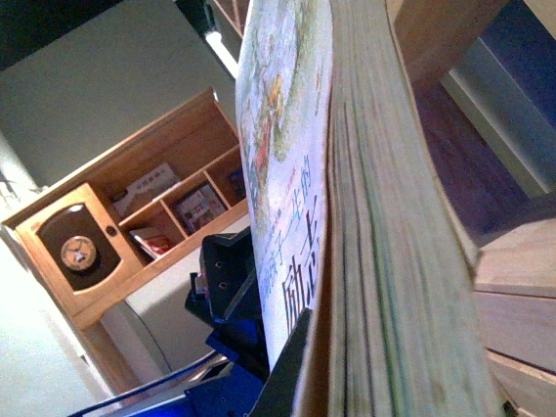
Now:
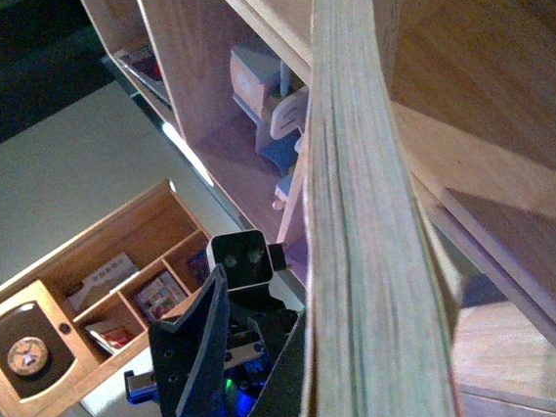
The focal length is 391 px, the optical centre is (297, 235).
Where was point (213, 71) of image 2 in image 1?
out of view
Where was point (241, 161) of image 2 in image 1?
hidden
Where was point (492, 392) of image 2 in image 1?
out of view
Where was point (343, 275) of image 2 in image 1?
moved
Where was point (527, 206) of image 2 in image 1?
out of view
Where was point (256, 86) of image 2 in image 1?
out of view
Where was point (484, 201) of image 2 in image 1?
out of view
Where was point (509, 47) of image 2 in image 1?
out of view
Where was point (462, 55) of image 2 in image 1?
out of view
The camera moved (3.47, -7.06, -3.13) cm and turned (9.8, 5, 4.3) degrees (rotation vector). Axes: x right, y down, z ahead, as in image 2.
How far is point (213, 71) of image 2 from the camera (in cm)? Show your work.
Same point in image 1: out of view, so can't triangulate
Depth by eye ~ 76.5 cm
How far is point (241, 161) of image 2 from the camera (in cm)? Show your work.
Same point in image 1: hidden, so can't triangulate
Depth by eye ~ 95.3 cm
